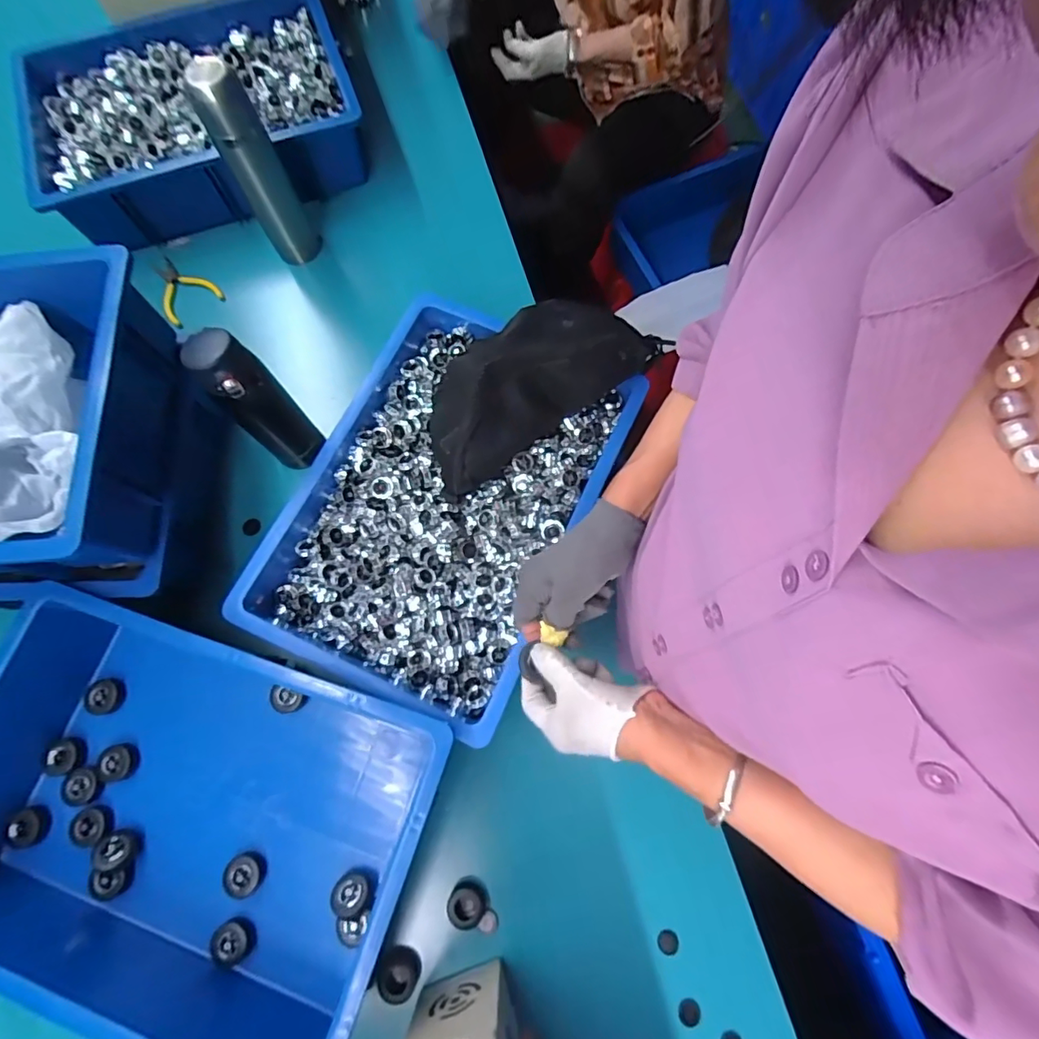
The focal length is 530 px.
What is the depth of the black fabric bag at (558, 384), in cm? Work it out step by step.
Edges: (445, 489), (655, 338)
True span ≈ 29.2 cm
Span in pixels = √((655 - 445)² + (489 - 338)²) = 259 px
Distance from the camera = focal length × true span / span in pixels = 530 × 29.2 / 259 = 59.8 cm
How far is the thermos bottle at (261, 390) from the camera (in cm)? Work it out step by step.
Edges: (191, 334), (314, 460)
True span ≈ 19.9 cm
Span in pixels = √((314 - 191)² + (460 - 334)²) = 176 px
Distance from the camera = focal length × true span / span in pixels = 530 × 19.9 / 176 = 59.9 cm
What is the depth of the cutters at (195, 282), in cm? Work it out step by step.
Edges: (153, 261), (225, 301)
True span ≈ 12.0 cm
Span in pixels = √((225 - 153)² + (301 - 261)²) = 82 px
Distance from the camera = focal length × true span / span in pixels = 530 × 12.0 / 82 = 77.6 cm
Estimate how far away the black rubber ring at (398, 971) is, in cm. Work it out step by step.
Edges: (398, 944), (398, 1005)
True span ≈ 6.1 cm
Span in pixels = 1005 - 944 = 61 px
Distance from the camera = focal length × true span / span in pixels = 530 × 6.1 / 61 = 53.0 cm
